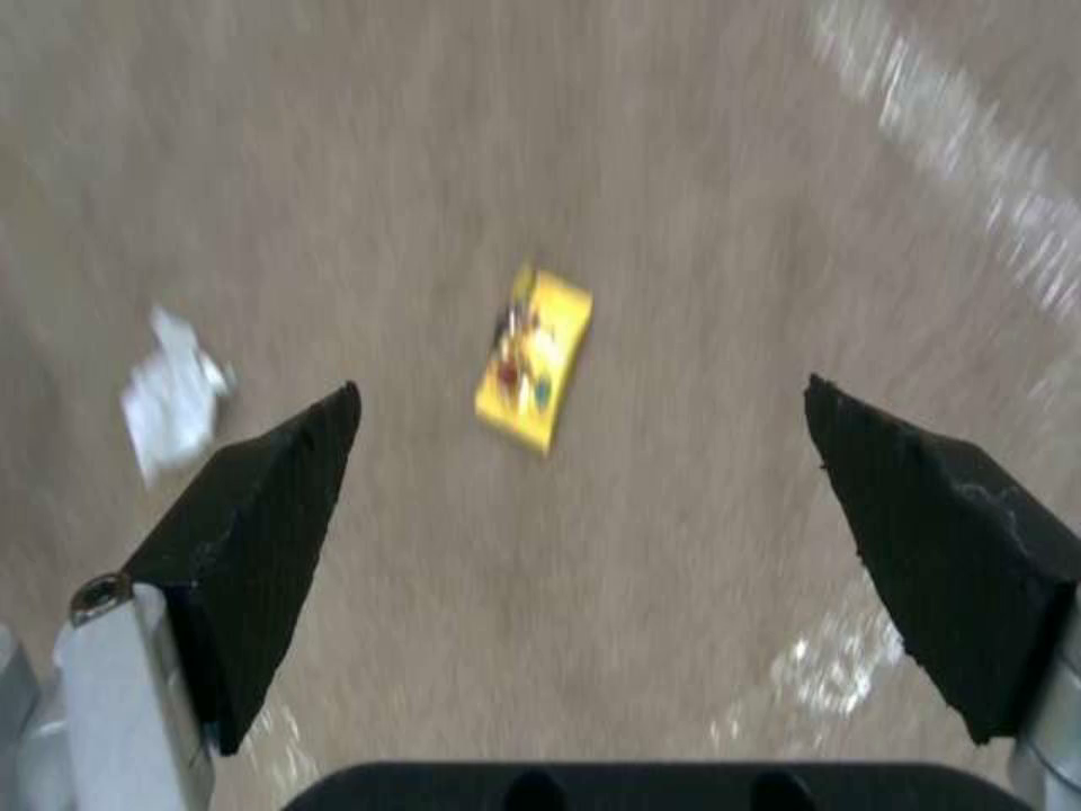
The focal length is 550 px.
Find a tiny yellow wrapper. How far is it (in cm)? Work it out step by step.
Position in the image: (534, 358)
Opposite edges: (492, 346), (572, 370)
Size in pixels = √((572 - 492)² + (370 - 346)²) = 84 px
Actual size ≈ 5.7 cm
Depth = focal length · actual size / size in pixels = 550 · 5.7 / 84 = 37.3 cm
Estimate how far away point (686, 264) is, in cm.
36.5
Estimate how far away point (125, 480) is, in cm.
45.1
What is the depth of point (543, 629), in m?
0.361
